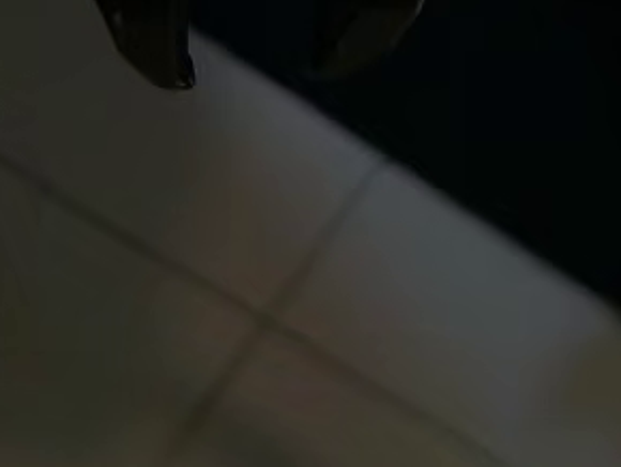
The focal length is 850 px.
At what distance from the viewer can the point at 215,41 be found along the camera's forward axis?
600 millimetres

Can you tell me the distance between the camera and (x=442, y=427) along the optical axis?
75.0 centimetres

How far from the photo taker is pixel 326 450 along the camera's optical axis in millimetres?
752

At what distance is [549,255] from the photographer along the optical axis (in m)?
0.68

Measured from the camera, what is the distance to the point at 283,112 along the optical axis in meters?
0.62

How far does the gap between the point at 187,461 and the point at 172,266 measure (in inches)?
7.39

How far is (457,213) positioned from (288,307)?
15.0cm

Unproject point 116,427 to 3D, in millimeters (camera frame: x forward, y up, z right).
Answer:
(738, -169, -170)

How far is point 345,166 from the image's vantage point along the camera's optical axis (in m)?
0.64

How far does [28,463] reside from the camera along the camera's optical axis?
0.75 metres

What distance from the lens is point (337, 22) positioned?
0.09 meters

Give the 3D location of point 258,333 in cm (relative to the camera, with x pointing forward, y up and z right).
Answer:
(70.1, -8.0, -4.5)

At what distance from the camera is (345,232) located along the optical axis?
0.67 meters

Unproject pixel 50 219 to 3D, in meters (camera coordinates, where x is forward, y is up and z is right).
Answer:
(0.667, 0.011, -0.210)
